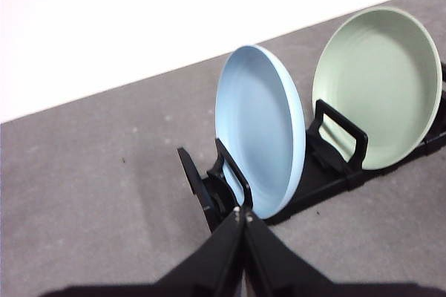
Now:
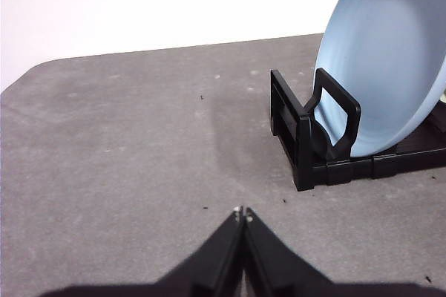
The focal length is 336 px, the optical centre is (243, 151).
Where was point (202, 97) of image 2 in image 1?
[124, 160]
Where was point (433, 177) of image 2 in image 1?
[318, 212]
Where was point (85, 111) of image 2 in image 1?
[15, 202]
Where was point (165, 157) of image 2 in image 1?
[102, 241]
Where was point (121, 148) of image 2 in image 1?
[59, 242]
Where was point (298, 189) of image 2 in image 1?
hidden
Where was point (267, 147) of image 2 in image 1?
[189, 209]
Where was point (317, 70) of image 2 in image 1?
[216, 138]
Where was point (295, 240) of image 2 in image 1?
out of view
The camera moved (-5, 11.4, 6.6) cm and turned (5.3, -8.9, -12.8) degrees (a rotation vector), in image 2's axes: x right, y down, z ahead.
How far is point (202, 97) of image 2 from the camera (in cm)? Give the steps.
Same point in image 1: (124, 160)
Lens distortion: small
Corrected for the turn = (124, 160) rotated by (-5.3, 8.9, 12.8) degrees = (177, 170)
Disparity in y = 170 − 97 = 73 px
Pixels from centre = 170 − 151 = 19 px
Depth = (focal length × move down − pixels from centre × move ahead) ÷ disparity = (336 × 11.4 − 19 × 6.6) ÷ 73 = (3830.4 − 125.4) ÷ 73 = 3705 ÷ 73 = 50.8 cm
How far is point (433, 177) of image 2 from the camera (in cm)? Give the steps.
Same point in image 1: (318, 212)
Lens distortion: small
Corrected for the turn = (318, 212) rotated by (-5.3, 8.9, 12.8) degrees = (357, 271)
Disparity in y = 271 − 177 = 94 px
Pixels from centre = 271 − 151 = 120 px
Depth = (focal length × move down − pixels from centre × move ahead) ÷ disparity = (336 × 11.4 − 120 × 6.6) ÷ 94 = (3830.4 − 792) ÷ 94 = 3038.4 ÷ 94 = 32.3 cm
